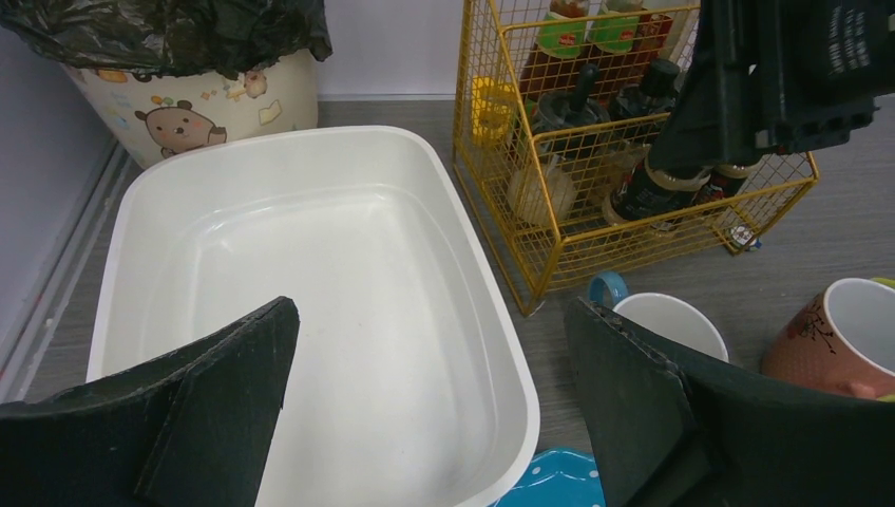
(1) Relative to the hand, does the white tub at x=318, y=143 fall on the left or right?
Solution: left
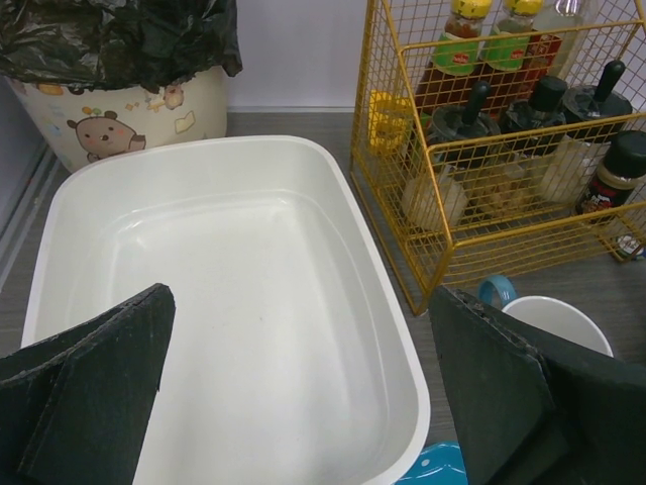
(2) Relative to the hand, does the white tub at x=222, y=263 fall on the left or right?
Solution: left
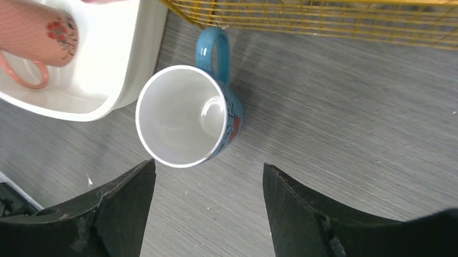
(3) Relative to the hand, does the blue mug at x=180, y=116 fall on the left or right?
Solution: left
